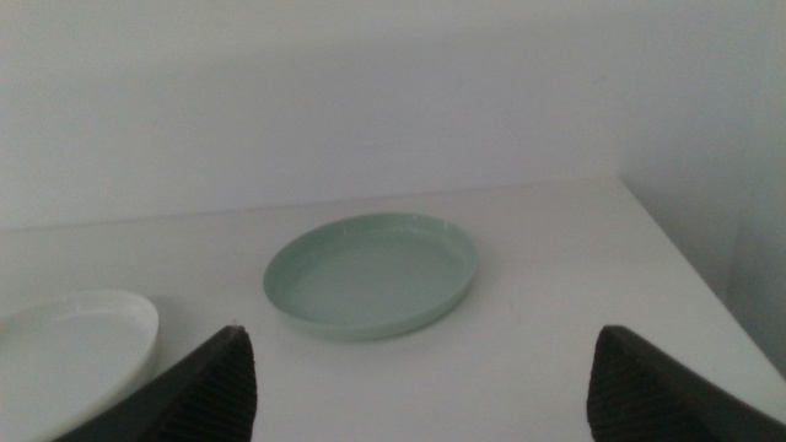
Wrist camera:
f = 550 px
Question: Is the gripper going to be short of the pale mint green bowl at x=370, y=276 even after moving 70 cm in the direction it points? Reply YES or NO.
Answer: NO

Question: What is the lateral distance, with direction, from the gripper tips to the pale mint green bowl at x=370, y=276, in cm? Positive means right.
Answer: -2.6

